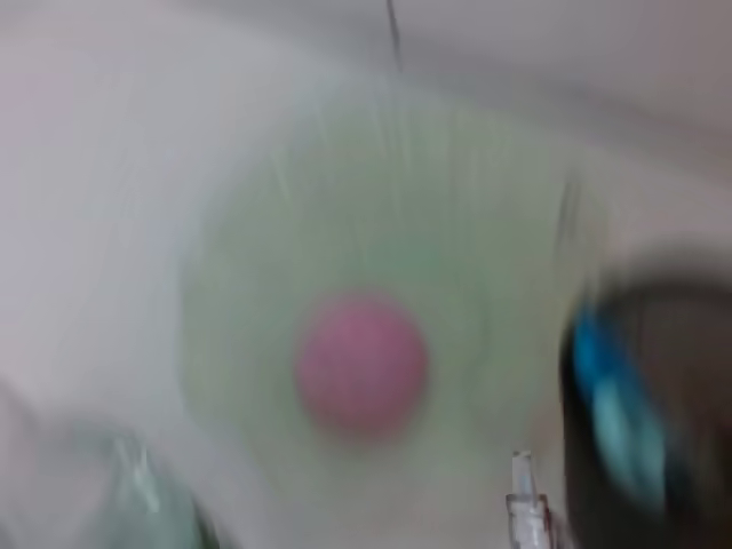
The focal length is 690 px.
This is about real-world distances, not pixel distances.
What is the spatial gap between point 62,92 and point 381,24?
0.794 ft

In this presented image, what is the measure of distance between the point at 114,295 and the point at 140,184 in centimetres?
8.3

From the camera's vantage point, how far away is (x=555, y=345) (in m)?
0.336

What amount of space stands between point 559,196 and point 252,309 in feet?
0.594

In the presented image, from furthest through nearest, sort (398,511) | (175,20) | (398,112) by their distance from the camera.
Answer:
1. (175,20)
2. (398,112)
3. (398,511)

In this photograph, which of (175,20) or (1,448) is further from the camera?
(175,20)

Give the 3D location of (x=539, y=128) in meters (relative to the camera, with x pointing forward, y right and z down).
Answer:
(0.410, 0.098, -0.087)

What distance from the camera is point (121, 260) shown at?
16.63 inches

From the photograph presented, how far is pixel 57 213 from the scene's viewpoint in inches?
17.95

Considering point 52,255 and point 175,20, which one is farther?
point 175,20

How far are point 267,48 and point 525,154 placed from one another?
0.689 feet

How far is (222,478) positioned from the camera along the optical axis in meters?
0.334

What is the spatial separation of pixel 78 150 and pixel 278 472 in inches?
11.21

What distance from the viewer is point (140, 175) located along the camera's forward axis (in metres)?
0.457

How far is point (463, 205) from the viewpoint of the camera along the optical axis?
386mm

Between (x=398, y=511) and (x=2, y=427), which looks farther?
(x=2, y=427)

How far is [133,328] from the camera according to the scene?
1.293ft

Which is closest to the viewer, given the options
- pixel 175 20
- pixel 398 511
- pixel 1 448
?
pixel 398 511

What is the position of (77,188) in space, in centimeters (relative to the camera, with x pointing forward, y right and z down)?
(46.4, -19.7, -5.8)

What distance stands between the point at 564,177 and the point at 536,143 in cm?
2.9

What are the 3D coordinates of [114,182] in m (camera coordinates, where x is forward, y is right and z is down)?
(0.459, -0.170, -0.062)

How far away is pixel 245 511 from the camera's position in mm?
323

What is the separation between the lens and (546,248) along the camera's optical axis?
0.366m
